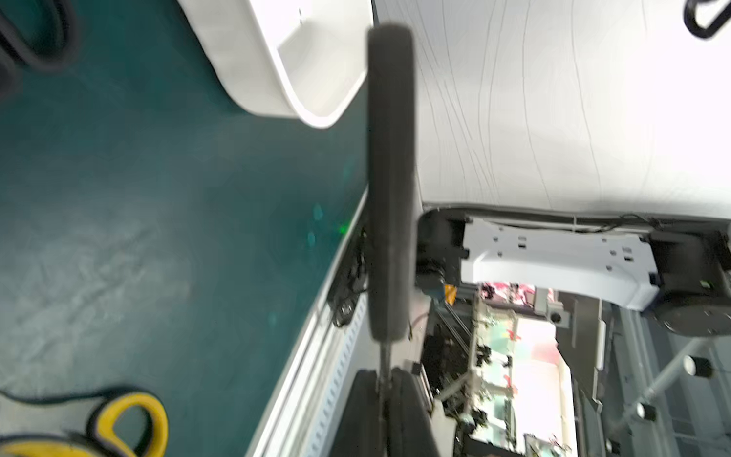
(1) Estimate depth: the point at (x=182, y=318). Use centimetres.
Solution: 22.4cm
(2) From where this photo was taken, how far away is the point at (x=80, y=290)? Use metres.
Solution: 0.171m
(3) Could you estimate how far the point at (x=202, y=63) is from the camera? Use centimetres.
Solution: 21.6cm
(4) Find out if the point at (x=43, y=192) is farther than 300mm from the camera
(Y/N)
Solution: N
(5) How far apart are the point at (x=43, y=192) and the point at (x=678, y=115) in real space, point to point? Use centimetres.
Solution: 73.9cm
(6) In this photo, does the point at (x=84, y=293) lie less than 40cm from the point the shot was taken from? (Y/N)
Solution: Y
